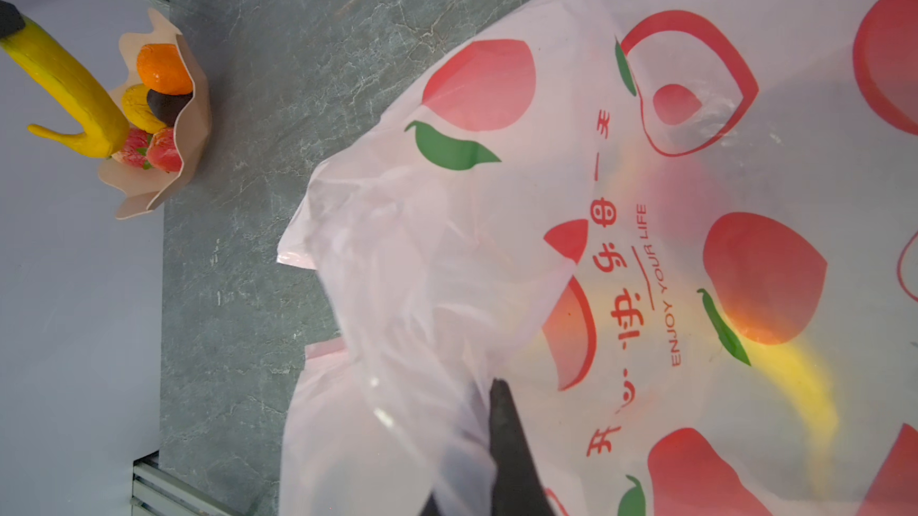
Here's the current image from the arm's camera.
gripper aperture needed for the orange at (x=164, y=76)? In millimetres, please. 53 millimetres
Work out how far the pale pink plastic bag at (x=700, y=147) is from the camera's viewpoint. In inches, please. 7.6 inches
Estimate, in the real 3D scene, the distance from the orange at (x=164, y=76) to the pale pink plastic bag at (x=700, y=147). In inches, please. 22.3 inches
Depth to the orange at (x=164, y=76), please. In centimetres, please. 43.0 centimetres
